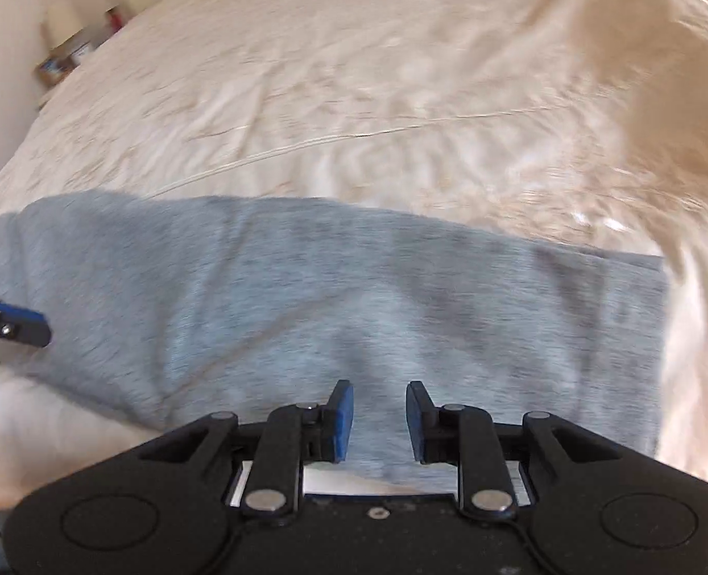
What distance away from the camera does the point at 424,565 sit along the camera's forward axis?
0.043 meters

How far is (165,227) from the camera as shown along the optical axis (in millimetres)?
277

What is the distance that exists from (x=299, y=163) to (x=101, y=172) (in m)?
0.293

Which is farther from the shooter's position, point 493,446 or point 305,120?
point 305,120

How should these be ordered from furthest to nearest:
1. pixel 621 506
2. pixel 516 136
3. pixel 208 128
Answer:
pixel 208 128
pixel 516 136
pixel 621 506

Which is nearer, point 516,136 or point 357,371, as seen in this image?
point 357,371

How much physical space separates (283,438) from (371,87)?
1.163 ft

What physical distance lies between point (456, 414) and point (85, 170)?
544mm

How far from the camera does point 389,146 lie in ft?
0.974

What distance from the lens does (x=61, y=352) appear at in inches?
9.68

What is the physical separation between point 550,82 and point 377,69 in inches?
7.04

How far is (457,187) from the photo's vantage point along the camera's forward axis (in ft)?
0.866

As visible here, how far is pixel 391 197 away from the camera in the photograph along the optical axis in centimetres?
26.7

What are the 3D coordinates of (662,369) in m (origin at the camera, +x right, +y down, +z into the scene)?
(0.167, 0.043, 0.158)

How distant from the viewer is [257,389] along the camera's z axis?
8.15 inches

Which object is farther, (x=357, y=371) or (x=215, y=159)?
(x=215, y=159)

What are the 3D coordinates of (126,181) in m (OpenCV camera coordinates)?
(-0.253, -0.118, 0.366)

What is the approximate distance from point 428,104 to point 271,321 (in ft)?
0.777

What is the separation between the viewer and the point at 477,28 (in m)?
0.385

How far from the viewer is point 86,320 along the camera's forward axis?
0.832 feet

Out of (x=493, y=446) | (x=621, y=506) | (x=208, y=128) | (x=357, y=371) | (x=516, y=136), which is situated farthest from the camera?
(x=208, y=128)

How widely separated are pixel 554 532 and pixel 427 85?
14.69 inches

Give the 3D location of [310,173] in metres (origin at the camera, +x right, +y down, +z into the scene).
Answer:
(-0.035, -0.089, 0.295)
